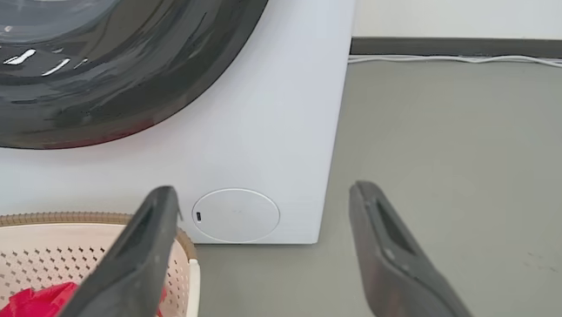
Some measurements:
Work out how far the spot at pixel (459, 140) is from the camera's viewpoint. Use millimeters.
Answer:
approx. 680 mm
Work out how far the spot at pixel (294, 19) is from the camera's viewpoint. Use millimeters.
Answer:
approx. 335 mm
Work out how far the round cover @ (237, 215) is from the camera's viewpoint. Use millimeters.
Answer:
approx. 505 mm
